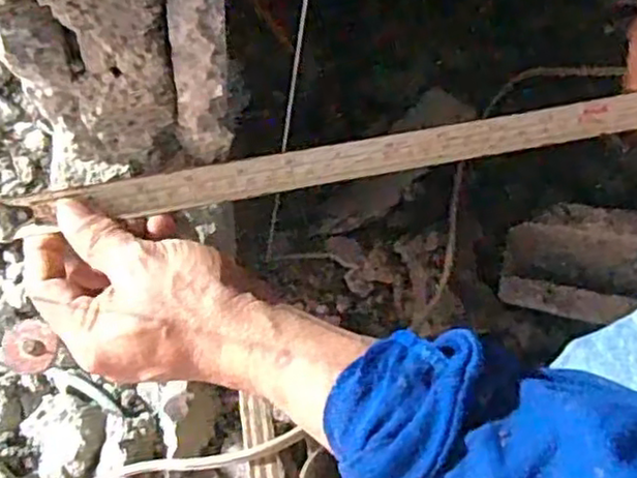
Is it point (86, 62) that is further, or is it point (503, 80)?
point (503, 80)

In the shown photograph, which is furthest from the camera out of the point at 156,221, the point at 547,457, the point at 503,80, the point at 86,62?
the point at 503,80

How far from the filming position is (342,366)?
290 mm

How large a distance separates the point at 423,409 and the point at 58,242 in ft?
0.639

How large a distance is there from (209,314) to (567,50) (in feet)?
1.873

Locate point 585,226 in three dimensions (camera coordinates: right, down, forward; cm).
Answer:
(22.0, -1.1, 61.3)

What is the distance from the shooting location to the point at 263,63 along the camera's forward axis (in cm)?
60.2

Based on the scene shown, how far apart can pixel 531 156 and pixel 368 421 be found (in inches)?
18.95

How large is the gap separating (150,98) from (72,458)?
13.35 inches

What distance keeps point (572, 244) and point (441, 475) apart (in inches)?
15.61

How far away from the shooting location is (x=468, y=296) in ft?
2.008

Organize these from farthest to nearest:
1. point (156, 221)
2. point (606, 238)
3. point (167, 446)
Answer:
point (606, 238)
point (167, 446)
point (156, 221)

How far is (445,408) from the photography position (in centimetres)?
26.3

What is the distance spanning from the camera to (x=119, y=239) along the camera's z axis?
0.326 meters

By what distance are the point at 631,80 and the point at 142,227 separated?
0.253 m

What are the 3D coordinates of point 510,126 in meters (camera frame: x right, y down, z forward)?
(0.096, -0.057, 0.369)

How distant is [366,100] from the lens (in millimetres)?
702

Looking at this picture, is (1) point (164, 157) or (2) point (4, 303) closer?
(1) point (164, 157)

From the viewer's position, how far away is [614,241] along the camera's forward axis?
23.86 inches

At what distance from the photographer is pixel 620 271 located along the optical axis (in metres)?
0.606

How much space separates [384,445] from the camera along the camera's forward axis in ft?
0.875

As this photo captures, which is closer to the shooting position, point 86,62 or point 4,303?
point 86,62

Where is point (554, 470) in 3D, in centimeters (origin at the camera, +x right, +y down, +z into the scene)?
(7.6, 7.5, 24.3)
